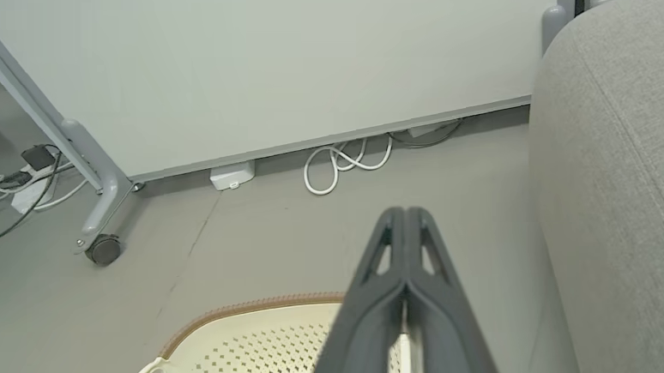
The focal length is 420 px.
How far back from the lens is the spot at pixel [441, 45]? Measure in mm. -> It's 730 mm away.
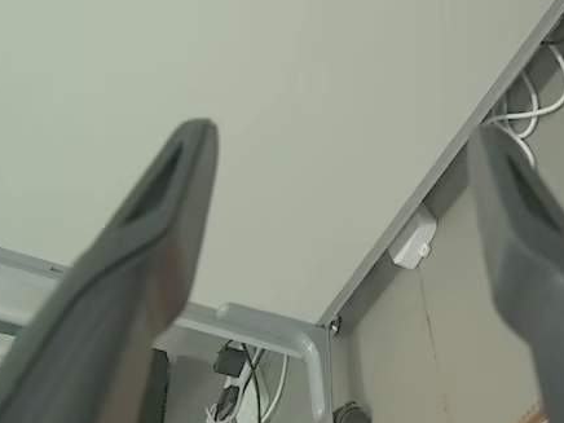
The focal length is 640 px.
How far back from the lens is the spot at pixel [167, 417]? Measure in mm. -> It's 2202 mm away.
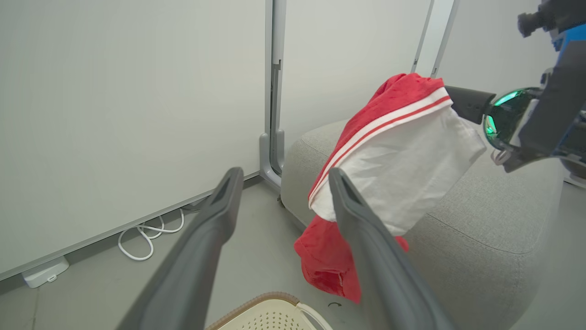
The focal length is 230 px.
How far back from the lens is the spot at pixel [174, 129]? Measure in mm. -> It's 636 mm away.
